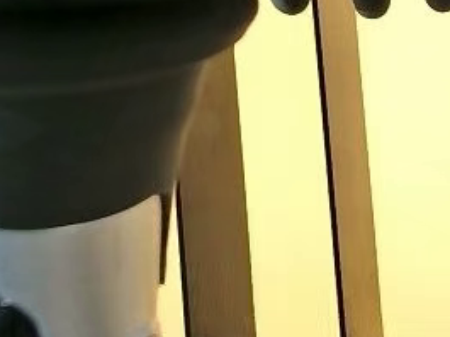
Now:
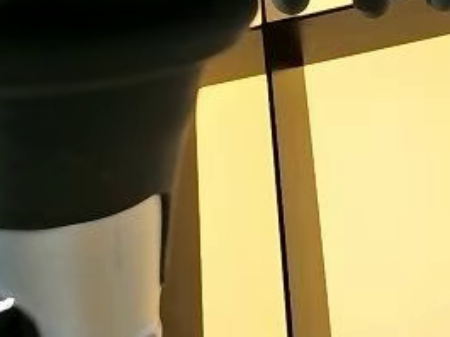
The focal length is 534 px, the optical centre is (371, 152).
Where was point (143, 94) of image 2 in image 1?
on the gripper
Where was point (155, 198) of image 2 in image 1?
on the gripper
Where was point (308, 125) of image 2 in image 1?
out of view
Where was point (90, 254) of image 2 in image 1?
on the gripper
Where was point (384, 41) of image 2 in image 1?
out of view
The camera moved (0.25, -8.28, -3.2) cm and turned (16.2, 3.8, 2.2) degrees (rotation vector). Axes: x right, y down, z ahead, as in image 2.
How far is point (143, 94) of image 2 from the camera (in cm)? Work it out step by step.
Same point in image 1: it moves with the camera, so can't triangulate
Estimated depth ~ 6.0 cm
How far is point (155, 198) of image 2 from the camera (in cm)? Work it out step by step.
Same point in image 1: it moves with the camera, so can't triangulate
Estimated depth ~ 6.9 cm
